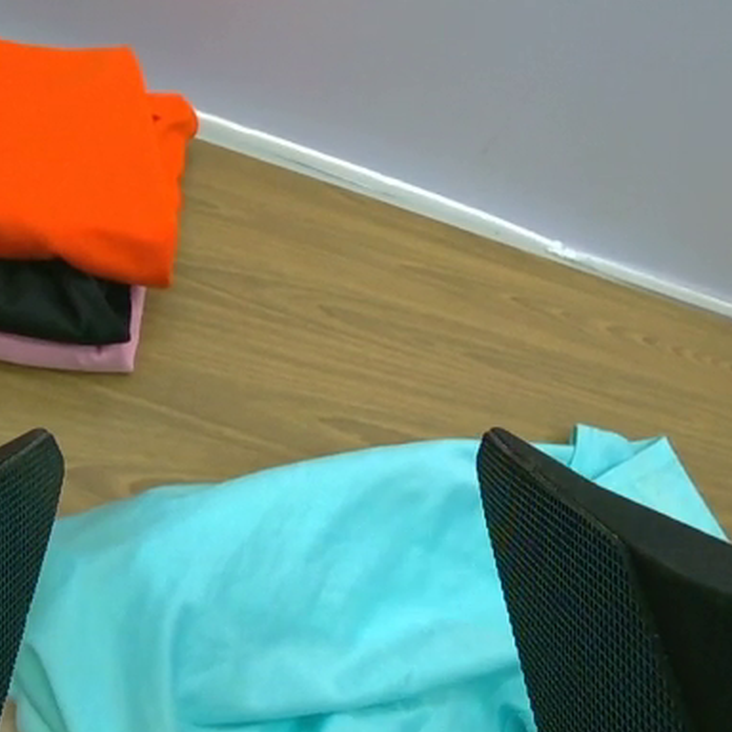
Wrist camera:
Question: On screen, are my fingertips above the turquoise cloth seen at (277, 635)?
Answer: yes

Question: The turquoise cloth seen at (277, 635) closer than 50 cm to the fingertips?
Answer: yes

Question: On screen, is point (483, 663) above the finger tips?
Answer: no

